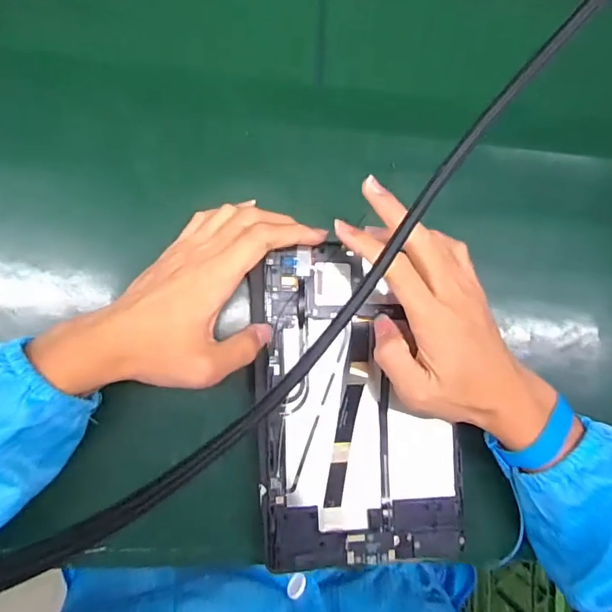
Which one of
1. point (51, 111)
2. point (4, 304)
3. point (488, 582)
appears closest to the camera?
point (4, 304)

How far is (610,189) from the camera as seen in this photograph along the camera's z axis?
1.439 feet

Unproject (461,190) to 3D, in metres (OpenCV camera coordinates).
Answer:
(0.142, -0.105, 0.437)

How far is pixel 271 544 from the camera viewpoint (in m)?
0.351

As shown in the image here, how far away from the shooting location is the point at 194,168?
417 millimetres

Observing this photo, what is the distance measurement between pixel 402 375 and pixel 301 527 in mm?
136

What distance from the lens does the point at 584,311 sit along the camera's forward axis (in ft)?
1.409

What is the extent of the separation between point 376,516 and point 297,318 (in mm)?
160

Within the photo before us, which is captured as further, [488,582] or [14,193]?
[488,582]

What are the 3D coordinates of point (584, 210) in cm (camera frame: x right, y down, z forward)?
(25.0, -8.5, 43.1)

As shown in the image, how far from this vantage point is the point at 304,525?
1.161ft

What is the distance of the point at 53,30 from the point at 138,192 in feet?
0.513

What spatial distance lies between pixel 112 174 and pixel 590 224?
42.1 cm

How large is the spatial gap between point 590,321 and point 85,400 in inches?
16.37

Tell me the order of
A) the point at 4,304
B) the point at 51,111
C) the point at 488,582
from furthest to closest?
the point at 488,582
the point at 51,111
the point at 4,304

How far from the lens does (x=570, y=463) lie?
33.7 cm

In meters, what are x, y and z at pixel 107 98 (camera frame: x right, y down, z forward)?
(-0.170, -0.178, 0.413)

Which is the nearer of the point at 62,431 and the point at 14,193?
the point at 62,431

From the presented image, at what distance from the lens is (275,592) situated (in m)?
0.394

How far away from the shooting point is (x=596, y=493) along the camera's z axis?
32.7 centimetres

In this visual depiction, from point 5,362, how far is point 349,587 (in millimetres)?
314

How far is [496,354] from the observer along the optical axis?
1.114 feet

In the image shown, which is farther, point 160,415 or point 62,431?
point 160,415
